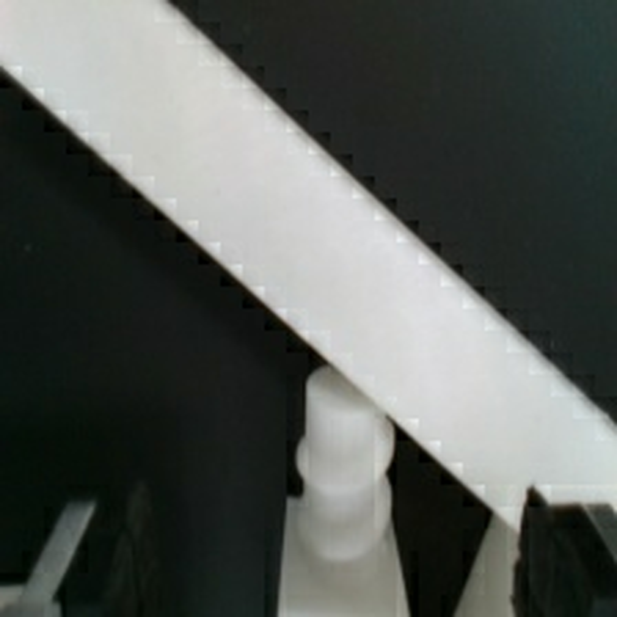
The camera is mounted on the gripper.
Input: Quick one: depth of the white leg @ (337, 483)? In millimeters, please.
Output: 101 millimeters
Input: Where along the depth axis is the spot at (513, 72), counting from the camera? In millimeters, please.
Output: 111 millimeters
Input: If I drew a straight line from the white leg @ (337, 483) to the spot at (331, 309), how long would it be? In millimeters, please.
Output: 26 millimeters
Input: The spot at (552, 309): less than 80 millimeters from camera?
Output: No
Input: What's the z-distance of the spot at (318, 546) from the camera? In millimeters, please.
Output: 104 millimeters
